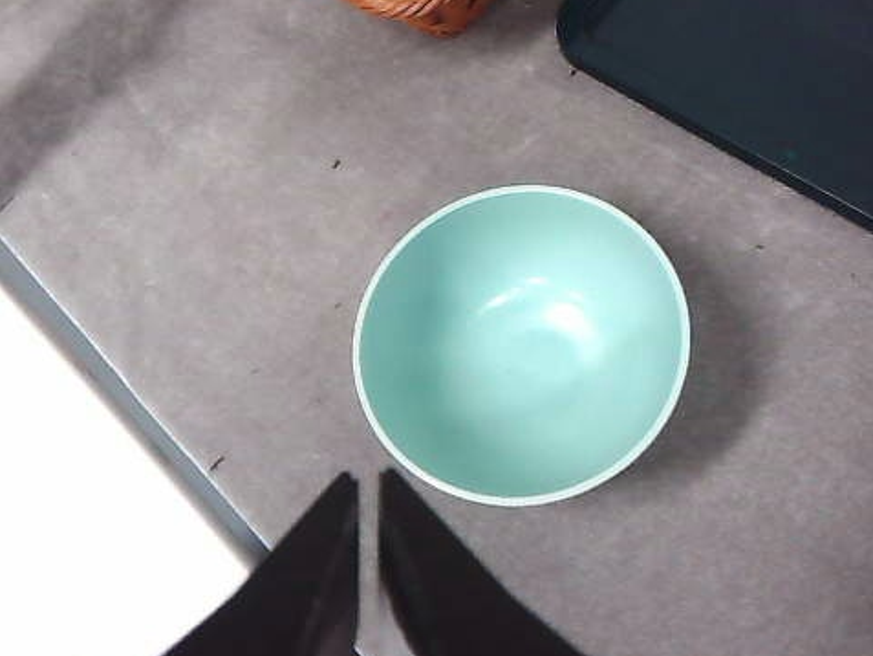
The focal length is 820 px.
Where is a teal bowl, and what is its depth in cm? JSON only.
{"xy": [522, 334], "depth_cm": 35.0}
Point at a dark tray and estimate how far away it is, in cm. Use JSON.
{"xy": [762, 4], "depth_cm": 36.6}
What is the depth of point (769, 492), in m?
0.300
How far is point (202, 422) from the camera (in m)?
0.389
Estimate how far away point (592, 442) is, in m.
0.305
